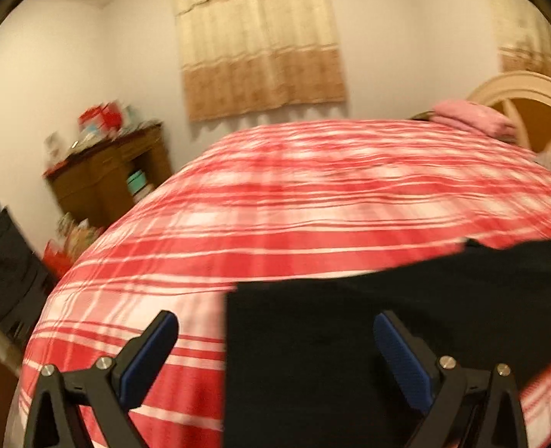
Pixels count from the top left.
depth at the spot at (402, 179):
406mm.
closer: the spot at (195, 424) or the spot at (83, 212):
The spot at (195, 424).
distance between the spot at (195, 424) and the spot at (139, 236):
266mm.
